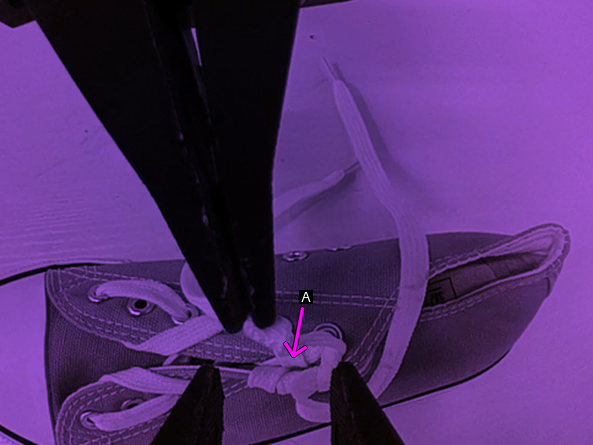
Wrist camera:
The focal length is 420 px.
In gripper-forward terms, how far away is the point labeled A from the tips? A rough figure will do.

21 mm.

